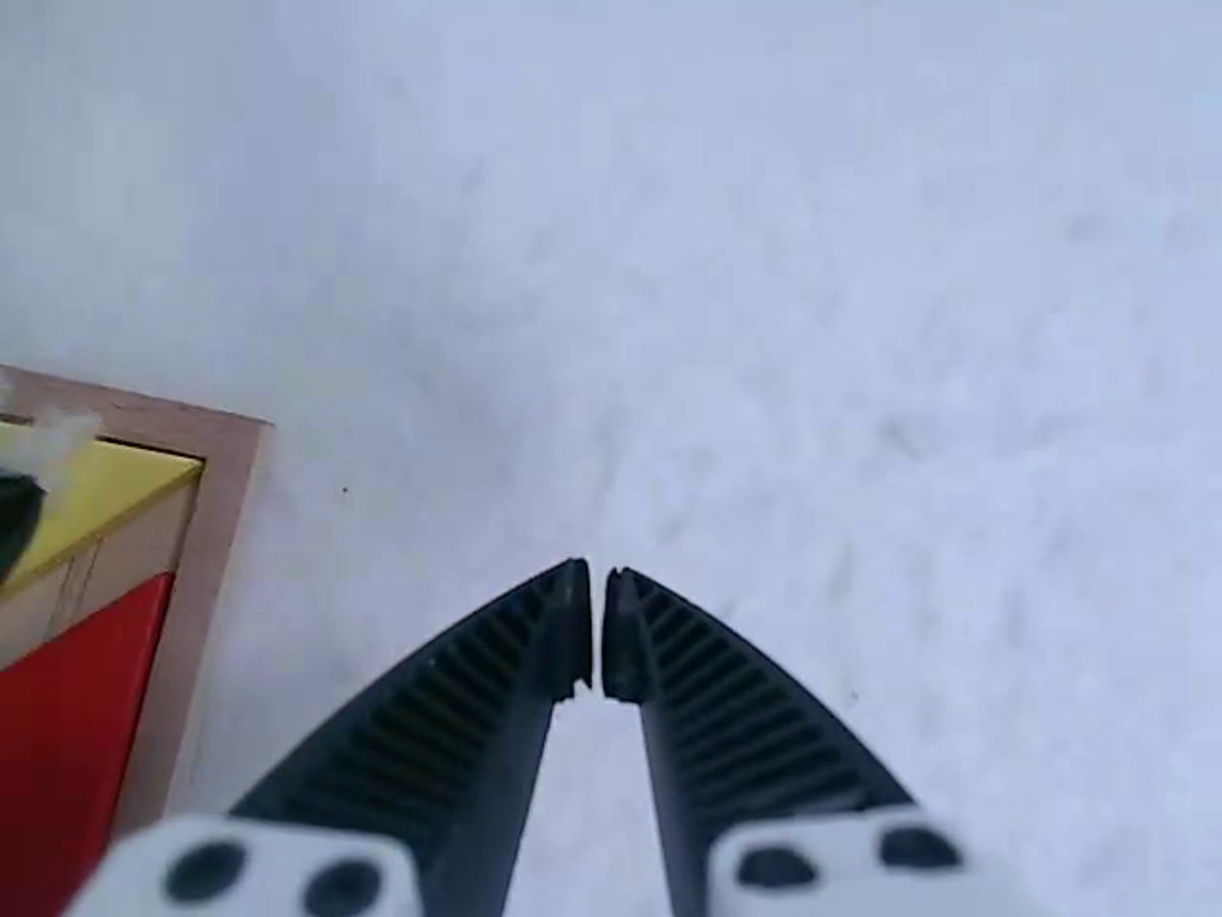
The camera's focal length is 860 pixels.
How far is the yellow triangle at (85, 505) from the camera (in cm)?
18.3
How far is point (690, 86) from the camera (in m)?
0.196
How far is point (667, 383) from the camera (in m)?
0.187
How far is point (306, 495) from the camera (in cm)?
18.2
